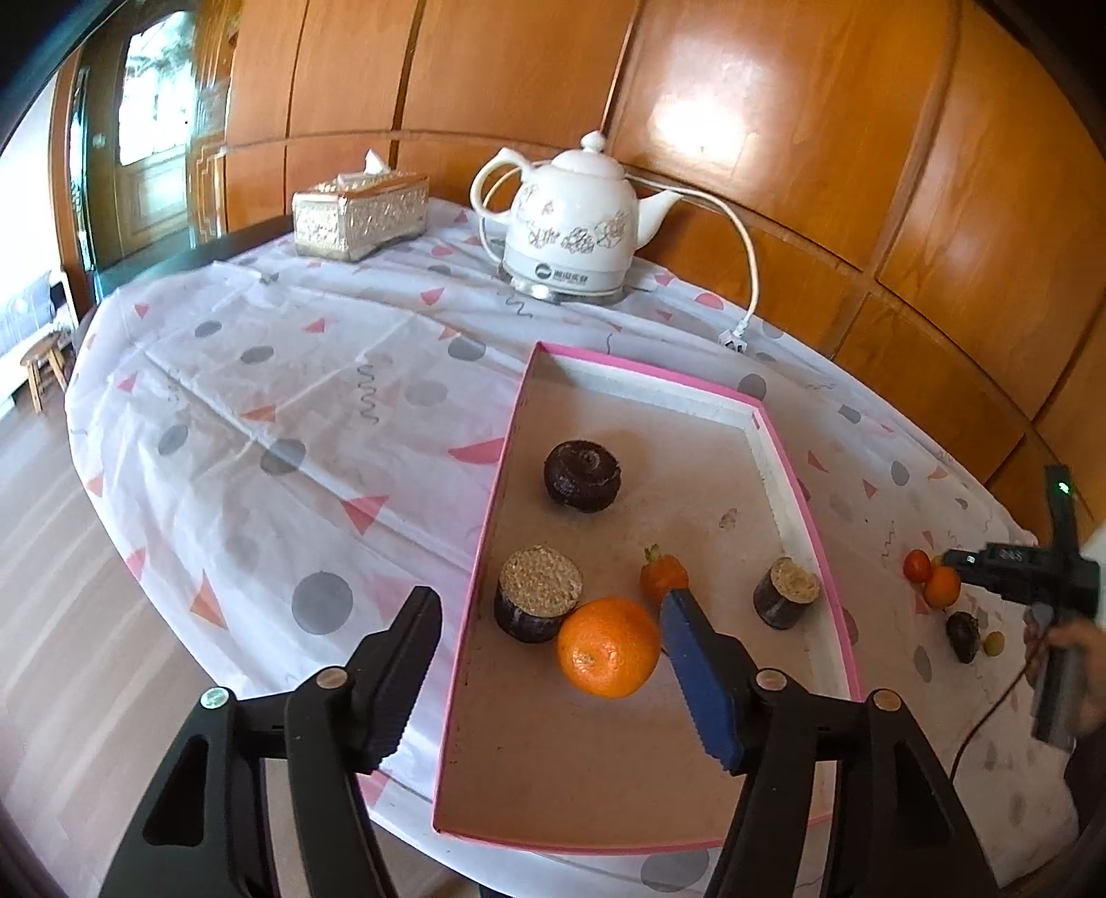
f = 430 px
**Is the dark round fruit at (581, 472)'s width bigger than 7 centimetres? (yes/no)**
no

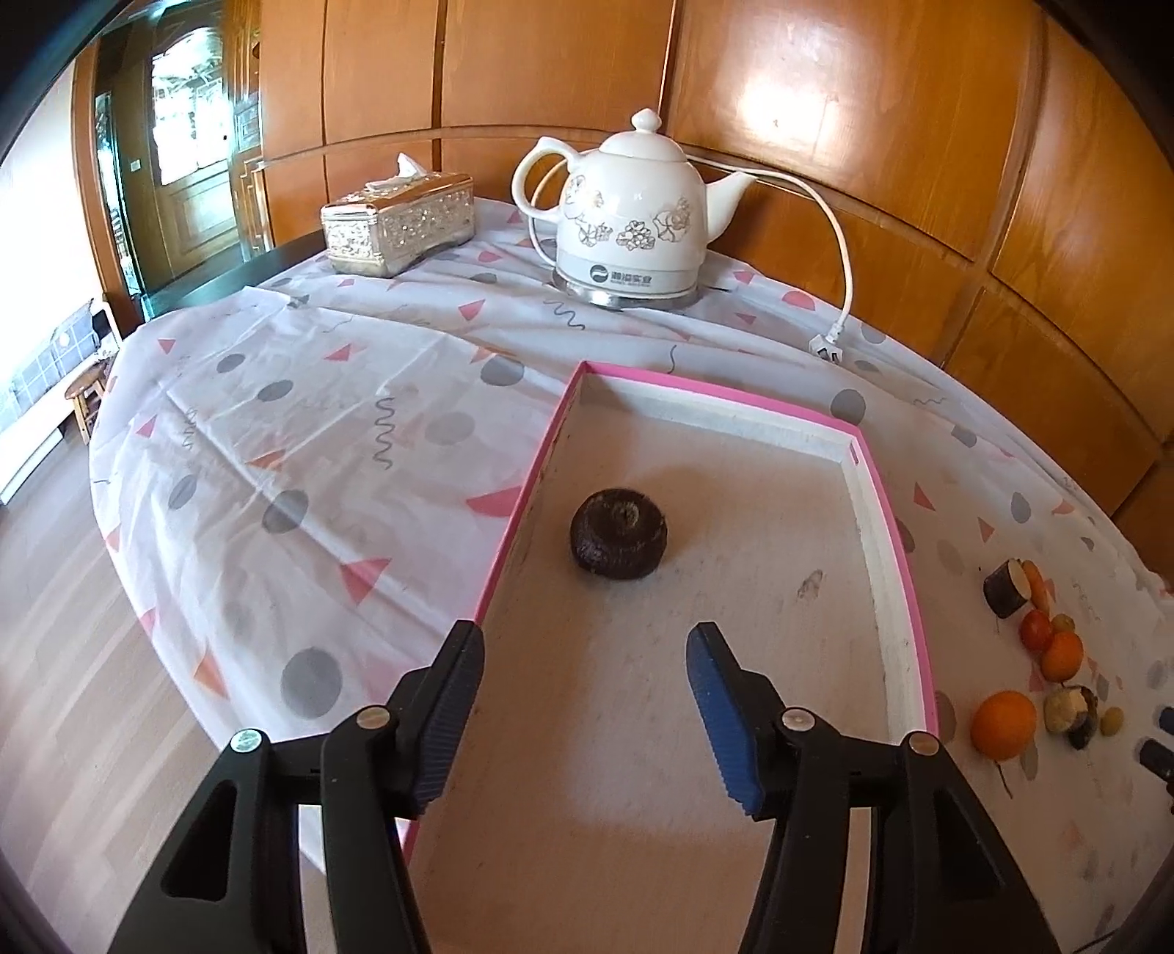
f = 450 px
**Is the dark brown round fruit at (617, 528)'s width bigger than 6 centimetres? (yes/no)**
no

